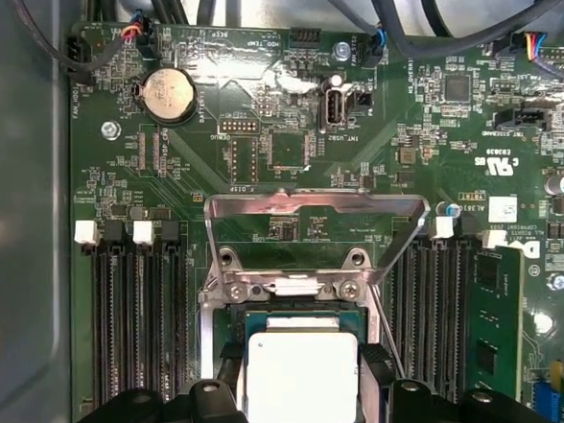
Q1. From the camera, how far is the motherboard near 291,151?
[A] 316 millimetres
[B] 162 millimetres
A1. B

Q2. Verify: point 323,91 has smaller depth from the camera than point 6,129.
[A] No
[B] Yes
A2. A

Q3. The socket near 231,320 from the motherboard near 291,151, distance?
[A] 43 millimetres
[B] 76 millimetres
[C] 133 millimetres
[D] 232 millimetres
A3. B

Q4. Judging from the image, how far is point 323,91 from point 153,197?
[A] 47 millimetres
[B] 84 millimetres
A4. B

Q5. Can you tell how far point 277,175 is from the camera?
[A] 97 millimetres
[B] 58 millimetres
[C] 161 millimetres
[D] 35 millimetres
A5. C

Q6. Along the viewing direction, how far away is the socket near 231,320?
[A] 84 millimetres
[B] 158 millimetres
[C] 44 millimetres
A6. B

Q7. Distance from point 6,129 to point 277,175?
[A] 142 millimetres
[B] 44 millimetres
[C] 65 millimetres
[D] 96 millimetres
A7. D

